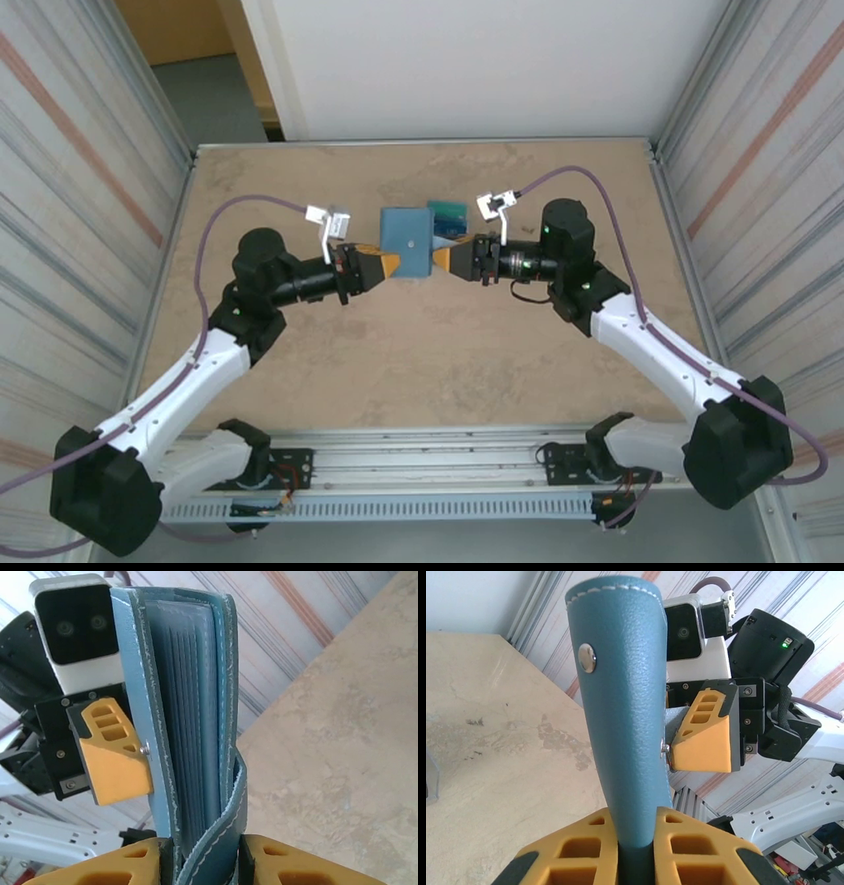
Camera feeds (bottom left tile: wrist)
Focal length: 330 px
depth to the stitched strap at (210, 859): 7 centimetres
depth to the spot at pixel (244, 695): 77 centimetres
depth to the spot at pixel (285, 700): 69 centimetres
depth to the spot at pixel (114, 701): 18 centimetres
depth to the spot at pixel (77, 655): 19 centimetres
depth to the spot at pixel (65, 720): 19 centimetres
